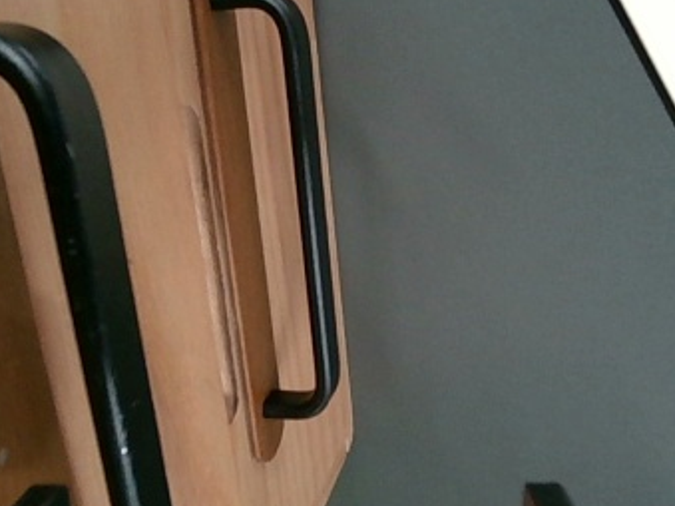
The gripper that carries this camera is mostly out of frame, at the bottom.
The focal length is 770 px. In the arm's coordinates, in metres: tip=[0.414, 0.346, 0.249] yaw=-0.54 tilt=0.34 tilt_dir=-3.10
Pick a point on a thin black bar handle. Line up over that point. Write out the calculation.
Thin black bar handle: at (52, 88)
Spot straight below the gripper: (464, 183)
Gap right in the picture: about -0.035 m
Gap up in the picture: about 0.083 m
Picture right, in the arm's axes = (cos(yaw), sin(yaw)) = (cos(-0.54), sin(-0.54)) = (0.858, -0.514)
Picture up, in the arm's axes = (-sin(yaw), cos(yaw)) = (0.514, 0.858)
Move = gap right * picture right + gap up * picture up = -0.035 * (0.858, -0.514) + 0.083 * (0.514, 0.858) = (0.013, 0.089) m
Goal = tip + move = (0.414, 0.346) + (0.013, 0.089) = (0.427, 0.435) m
Distance to move = sqrt(0.013^2 + 0.089^2) = 0.090 m
Lined up before the move (within 0.02 m)? 0.090 >= 0.02, so no
